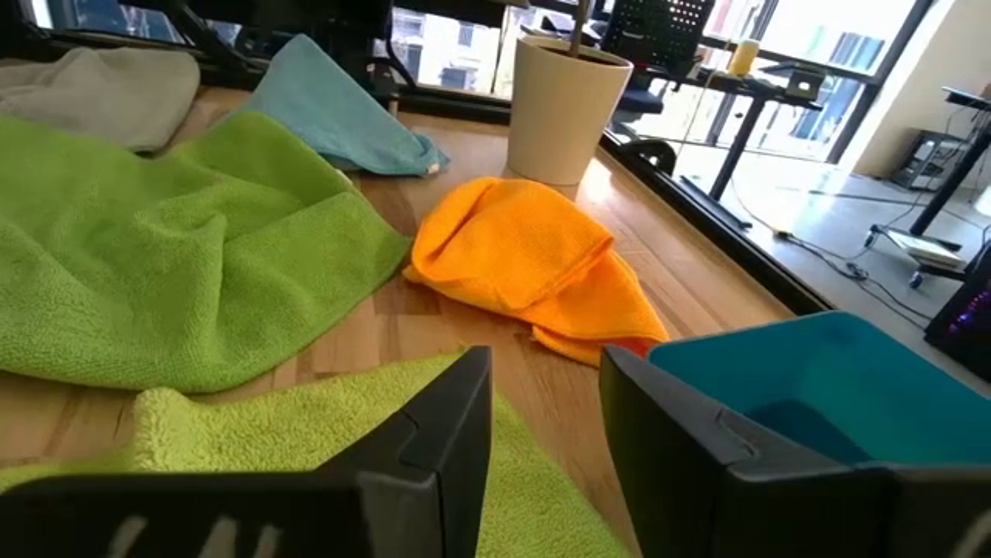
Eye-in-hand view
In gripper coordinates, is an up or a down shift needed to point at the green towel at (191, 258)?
You'd move down.
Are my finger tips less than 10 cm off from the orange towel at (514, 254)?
No.
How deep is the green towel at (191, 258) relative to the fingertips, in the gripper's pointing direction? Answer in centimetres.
Close to 17.8 cm.
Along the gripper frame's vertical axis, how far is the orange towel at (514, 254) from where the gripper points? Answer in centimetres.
Move the gripper 5.6 cm down.
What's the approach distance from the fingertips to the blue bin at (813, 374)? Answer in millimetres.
Estimated 191 mm.
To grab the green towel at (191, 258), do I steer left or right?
It's left for the green towel at (191, 258).
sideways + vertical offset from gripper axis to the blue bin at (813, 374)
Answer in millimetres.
The gripper should go 196 mm to the right and 117 mm down.
